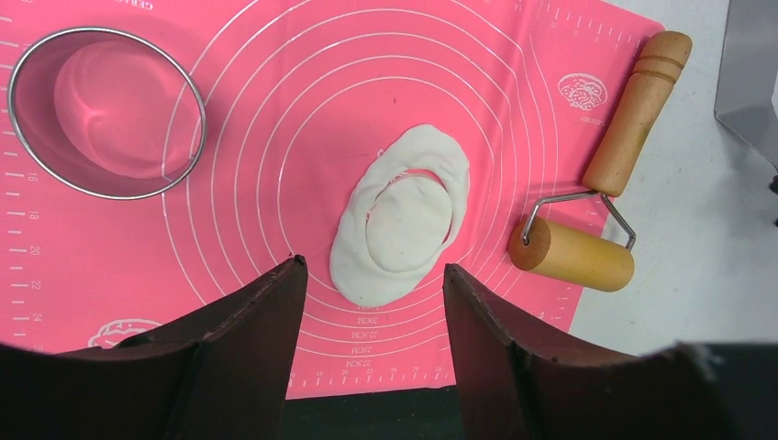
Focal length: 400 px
Q1. How far are you from the dumpling wrapper seen at (409, 221)? Measure from the fingertips. In centimetres, please. A rough figure will do. Leave out the unit.
A1. 12

